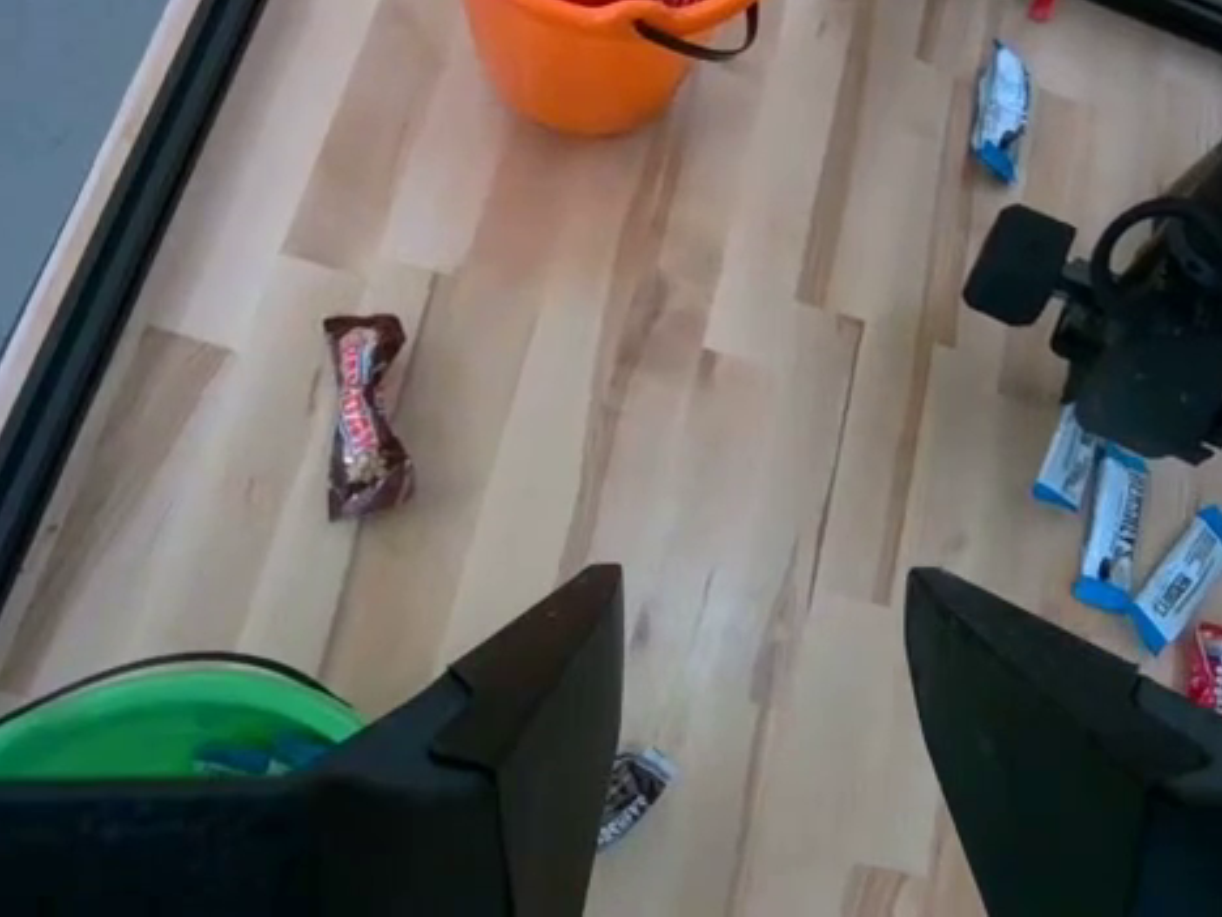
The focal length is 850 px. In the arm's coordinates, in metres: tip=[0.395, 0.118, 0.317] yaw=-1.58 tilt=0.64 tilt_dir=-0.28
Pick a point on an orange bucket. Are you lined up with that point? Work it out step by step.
Orange bucket: at (588, 64)
Spot straight below the gripper: (589, 660)
Offset right in the image: about -0.014 m
Offset up in the image: about 0.258 m
Image right, in the arm's axes = (cos(yaw), sin(yaw)) = (cos(-1.58), sin(-1.58)) = (-0.009, -1.000)
Image up, in the arm's axes = (-sin(yaw), cos(yaw)) = (1.000, -0.009)
Move = offset right * image right + offset up * image up = -0.014 * (-0.009, -1.000) + 0.258 * (1.000, -0.009) = (0.258, 0.012) m
Goal = tip + move = (0.395, 0.118) + (0.258, 0.012) = (0.653, 0.130) m
Distance to move = sqrt(0.258^2 + 0.012^2) = 0.258 m
Lined up (within 0.02 m)? 0.258 >= 0.02, so no
